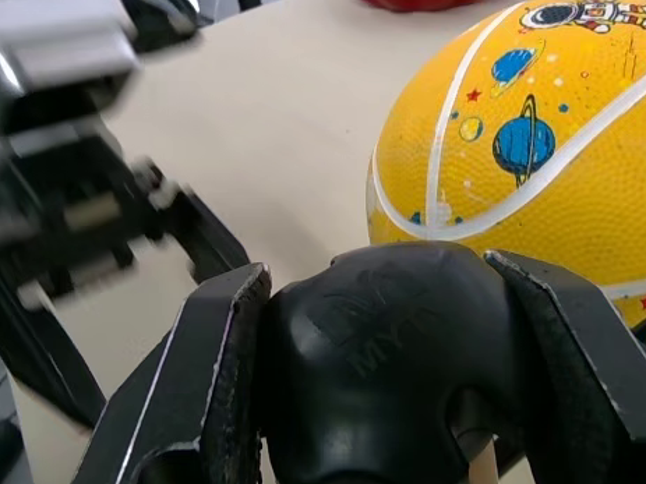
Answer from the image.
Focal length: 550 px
Question: Find the distance between the point at (62, 267) and the point at (631, 363). (Unit: millimetres) Number only.
Answer: 189

Question: What's the depth of the point at (62, 267) in this frame in millimetres? Number only.
Answer: 198

Question: Work out how far the point at (80, 70) is from the camera's viewpoint. (Unit: millimetres) Number only.
Answer: 168

Question: I'd like the distance from the camera to the point at (80, 254). (Unit: millimetres) Number only.
Answer: 201

